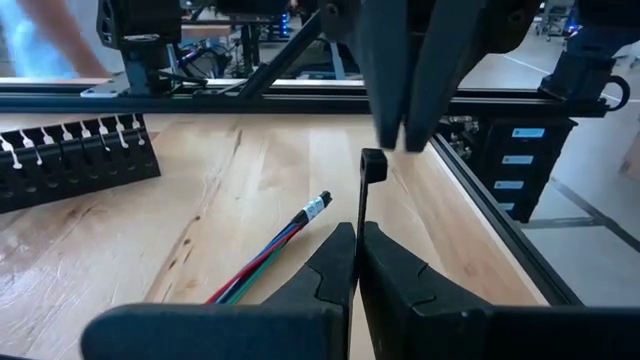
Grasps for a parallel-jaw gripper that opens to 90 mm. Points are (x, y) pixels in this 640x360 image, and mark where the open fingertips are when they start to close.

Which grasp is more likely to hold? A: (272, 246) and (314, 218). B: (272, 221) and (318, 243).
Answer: B

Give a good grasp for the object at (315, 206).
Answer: [[264, 235], [296, 253]]

